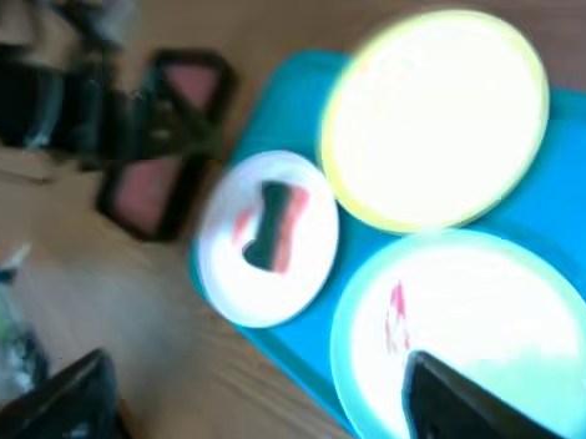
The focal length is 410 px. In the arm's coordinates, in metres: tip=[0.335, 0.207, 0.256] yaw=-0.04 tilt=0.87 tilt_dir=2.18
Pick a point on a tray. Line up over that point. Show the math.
Tray: at (579, 212)
Where the gripper would land: (462, 336)
Error right in the picture ≈ 0.081 m
Error up in the picture ≈ 0.083 m
Picture right, in the arm's axes = (cos(yaw), sin(yaw)) = (cos(-0.04), sin(-0.04)) = (0.999, -0.040)
Picture up, in the arm's axes = (-sin(yaw), cos(yaw)) = (0.040, 0.999)
Move = error right × picture right + error up × picture up = 0.081 × (0.999, -0.040) + 0.083 × (0.040, 0.999) = (0.084, 0.080) m
Target = tip + move = (0.335, 0.207) + (0.084, 0.080) = (0.419, 0.287) m
Distance to move = √(0.084² + 0.080²) = 0.116 m
Already lined up (within 0.02 m)? 0.116 ≥ 0.02, so no
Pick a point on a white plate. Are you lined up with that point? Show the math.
White plate: at (257, 297)
Where the gripper would land: (462, 336)
Error right in the picture ≈ -0.191 m
Error up in the picture ≈ 0.033 m
Picture right, in the arm's axes = (cos(yaw), sin(yaw)) = (cos(-0.04), sin(-0.04)) = (0.999, -0.040)
Picture up, in the arm's axes = (-sin(yaw), cos(yaw)) = (0.040, 0.999)
Move = error right × picture right + error up × picture up = -0.191 × (0.999, -0.040) + 0.033 × (0.040, 0.999) = (-0.189, 0.041) m
Target = tip + move = (0.335, 0.207) + (-0.189, 0.041) = (0.146, 0.248) m
Distance to move = √((-0.189)² + 0.041²) = 0.193 m
Lined up (within 0.02 m)? 0.193 ≥ 0.02, so no
